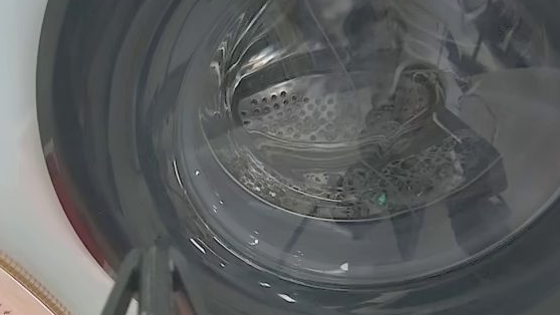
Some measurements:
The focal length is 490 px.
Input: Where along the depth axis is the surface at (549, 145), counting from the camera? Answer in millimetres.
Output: 424 millimetres.
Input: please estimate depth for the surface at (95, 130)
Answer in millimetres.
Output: 363 millimetres.
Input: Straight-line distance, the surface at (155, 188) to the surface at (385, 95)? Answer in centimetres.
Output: 20.4 centimetres.
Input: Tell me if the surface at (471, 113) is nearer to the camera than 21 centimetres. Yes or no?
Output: No.
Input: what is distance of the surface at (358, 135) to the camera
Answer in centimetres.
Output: 46.8 centimetres.
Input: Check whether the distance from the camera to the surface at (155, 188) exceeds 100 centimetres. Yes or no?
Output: No.
